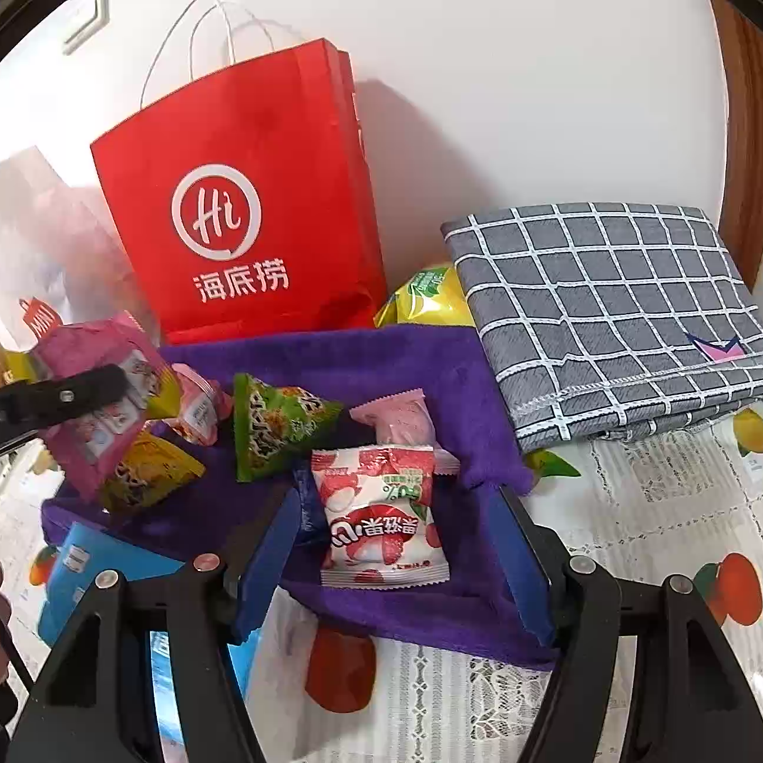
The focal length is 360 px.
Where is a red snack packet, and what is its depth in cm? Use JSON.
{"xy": [374, 491], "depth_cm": 17.1}
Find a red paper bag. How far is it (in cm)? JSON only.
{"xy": [237, 188], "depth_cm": 22.0}
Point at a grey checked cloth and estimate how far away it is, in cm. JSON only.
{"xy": [619, 321], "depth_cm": 25.2}
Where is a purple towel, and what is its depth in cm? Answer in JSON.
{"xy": [469, 612], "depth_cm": 12.9}
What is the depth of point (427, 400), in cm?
25.6
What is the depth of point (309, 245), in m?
0.256
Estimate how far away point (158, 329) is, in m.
0.340
